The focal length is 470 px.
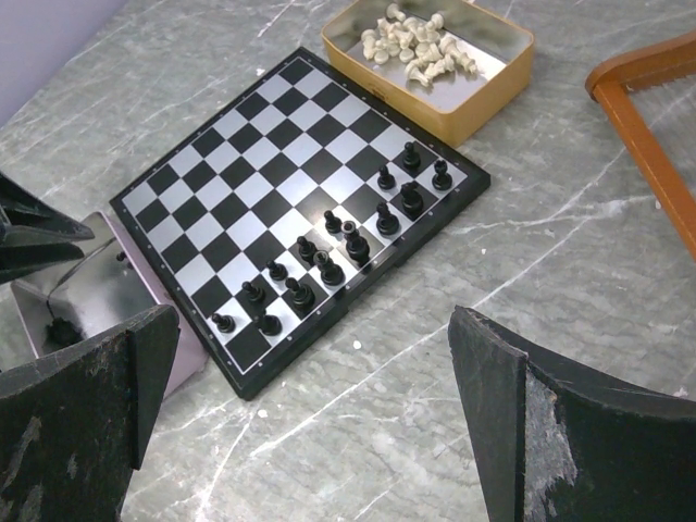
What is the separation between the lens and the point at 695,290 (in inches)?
13.68

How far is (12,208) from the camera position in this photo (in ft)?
1.216

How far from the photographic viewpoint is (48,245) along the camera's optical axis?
40.7 centimetres

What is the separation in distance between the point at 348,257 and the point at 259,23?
15.06 inches

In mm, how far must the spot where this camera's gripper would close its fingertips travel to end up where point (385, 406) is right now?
236

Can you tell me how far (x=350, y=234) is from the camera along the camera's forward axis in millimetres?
378

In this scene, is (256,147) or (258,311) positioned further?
(256,147)

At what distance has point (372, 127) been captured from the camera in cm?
46.3

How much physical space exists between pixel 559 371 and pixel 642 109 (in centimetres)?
42.4

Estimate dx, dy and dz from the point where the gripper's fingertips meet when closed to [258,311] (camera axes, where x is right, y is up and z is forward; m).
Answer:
(-0.066, -0.025, 0.255)

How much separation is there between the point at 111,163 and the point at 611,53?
0.553 meters

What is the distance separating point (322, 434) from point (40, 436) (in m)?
0.306

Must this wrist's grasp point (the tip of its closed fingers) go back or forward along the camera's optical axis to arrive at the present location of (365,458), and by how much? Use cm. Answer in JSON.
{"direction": "forward", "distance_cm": 20.0}

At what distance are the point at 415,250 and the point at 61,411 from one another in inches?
13.62

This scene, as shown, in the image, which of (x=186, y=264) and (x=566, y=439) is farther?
(x=186, y=264)

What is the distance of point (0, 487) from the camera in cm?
6.8

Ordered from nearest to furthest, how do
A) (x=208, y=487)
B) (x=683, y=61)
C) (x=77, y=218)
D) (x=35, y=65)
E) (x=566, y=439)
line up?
(x=566, y=439) → (x=208, y=487) → (x=683, y=61) → (x=77, y=218) → (x=35, y=65)

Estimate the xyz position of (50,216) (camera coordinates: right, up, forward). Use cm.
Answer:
(-25.6, 3.8, 39.4)

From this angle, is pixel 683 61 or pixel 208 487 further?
pixel 683 61

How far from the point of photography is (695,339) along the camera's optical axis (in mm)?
334

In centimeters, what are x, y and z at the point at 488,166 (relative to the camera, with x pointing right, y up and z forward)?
(12.7, 8.5, 43.3)

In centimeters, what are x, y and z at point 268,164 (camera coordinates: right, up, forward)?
(-8.1, 9.7, 47.4)

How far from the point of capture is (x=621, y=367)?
0.337m

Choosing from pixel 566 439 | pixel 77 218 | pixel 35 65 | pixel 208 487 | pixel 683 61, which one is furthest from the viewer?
pixel 35 65

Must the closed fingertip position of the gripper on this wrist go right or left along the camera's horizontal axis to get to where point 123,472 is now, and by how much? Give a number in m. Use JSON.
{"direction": "left", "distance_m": 0.042}

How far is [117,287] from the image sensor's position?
46.7 centimetres

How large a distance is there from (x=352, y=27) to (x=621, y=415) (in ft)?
1.765
